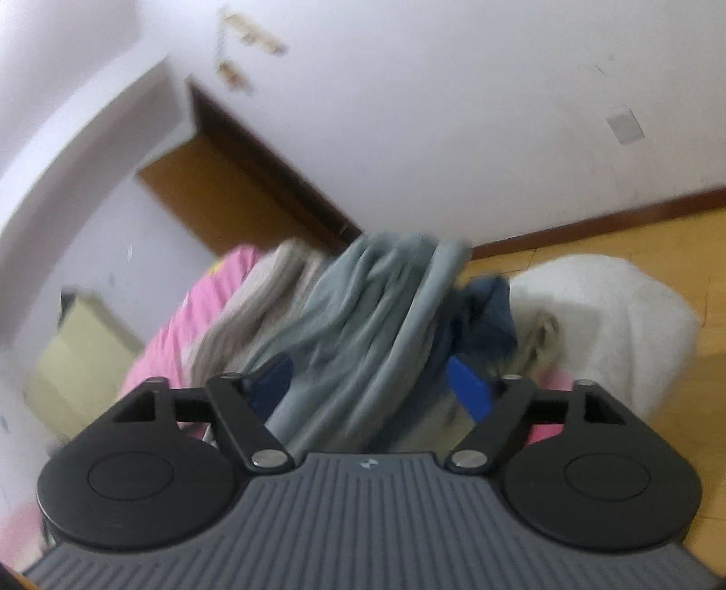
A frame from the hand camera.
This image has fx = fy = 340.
[request] Does the spot at pixel (539,46) or the spot at pixel (122,236) sit farther from the camera?
(A) the spot at pixel (539,46)
(B) the spot at pixel (122,236)
[reply] (B)
[request] What's the camera depth reading for the spot at pixel (209,203)?
(A) 4.57 m
(B) 2.27 m
[reply] (B)
[request] Please report the distance between the lens and the spot at pixel (563,228).
(A) 1.07 m
(B) 0.12 m
(C) 0.52 m
(D) 0.26 m
[reply] (A)
[request] Looking at this photo, what's the depth of the spot at pixel (547,473)?
(A) 0.08 m
(B) 0.05 m
(C) 0.14 m
(D) 0.03 m
[reply] (B)
[request] How far is the spot at pixel (563,228) to the spot at pixel (122,236)?
(A) 2.96 m
(B) 2.06 m
[reply] (A)
[request] Let me know how far beyond the spot at pixel (372,135) the spot at pixel (171,108) sits along the viewing direction.
(A) 0.53 m
(B) 0.99 m
(C) 1.85 m
[reply] (B)
[request] What distance separates the spot at pixel (547,473) from the spot at pixel (539,46)?
(A) 1.84 m
(B) 0.94 m
(C) 3.61 m
[reply] (B)
